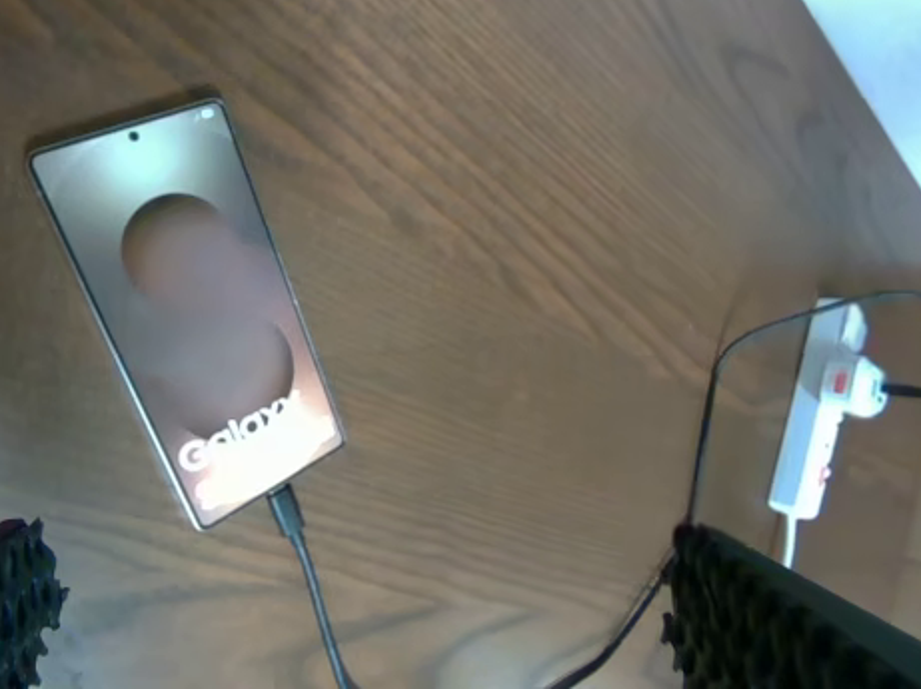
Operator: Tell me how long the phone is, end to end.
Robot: 15.9 centimeters
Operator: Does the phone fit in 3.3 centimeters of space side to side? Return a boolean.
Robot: false
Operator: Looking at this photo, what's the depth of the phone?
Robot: 24.1 centimeters
